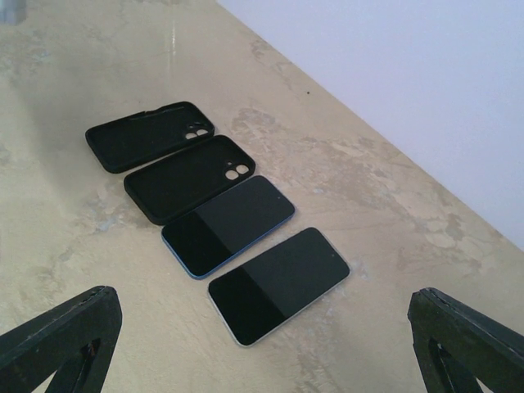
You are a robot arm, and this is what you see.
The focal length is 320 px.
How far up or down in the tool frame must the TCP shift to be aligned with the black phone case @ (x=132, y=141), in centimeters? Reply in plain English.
It's 4.3 cm down.
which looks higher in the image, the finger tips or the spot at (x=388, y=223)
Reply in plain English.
The spot at (x=388, y=223) is higher in the image.
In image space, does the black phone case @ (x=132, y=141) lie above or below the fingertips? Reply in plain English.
In the camera image, the black phone case @ (x=132, y=141) is above the fingertips.
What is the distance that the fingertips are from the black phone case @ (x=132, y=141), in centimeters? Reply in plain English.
36.0 cm.
